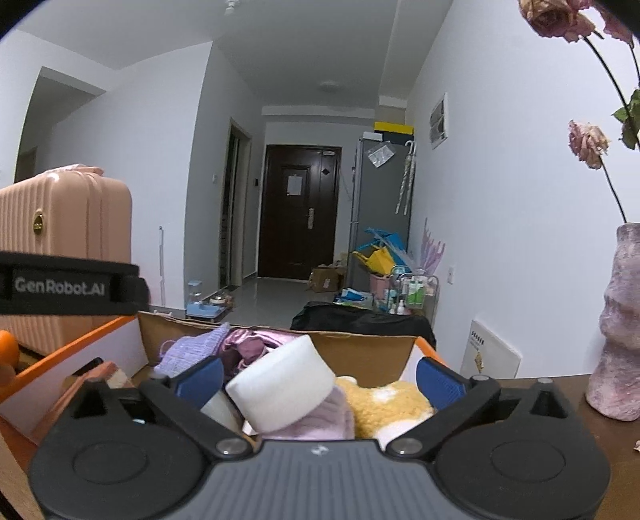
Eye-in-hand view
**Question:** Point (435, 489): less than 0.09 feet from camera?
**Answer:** no

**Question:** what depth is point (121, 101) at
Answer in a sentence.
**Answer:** The z-distance from the camera to point (121, 101) is 6.8 feet.

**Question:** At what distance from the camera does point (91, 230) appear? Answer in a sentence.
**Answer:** The photo places point (91, 230) at a depth of 0.9 feet.

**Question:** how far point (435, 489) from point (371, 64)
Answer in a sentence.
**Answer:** distance from point (435, 489) to point (371, 64) is roughly 11.1 feet

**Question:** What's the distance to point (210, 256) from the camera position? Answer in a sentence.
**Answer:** From the viewpoint of this photo, point (210, 256) is 9.8 feet away.

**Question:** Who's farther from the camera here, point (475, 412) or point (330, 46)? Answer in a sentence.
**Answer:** Between point (475, 412) and point (330, 46), the object deeper in the scene is point (330, 46).

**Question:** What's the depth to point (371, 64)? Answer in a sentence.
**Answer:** From the lens, point (371, 64) is about 8.0 feet away.

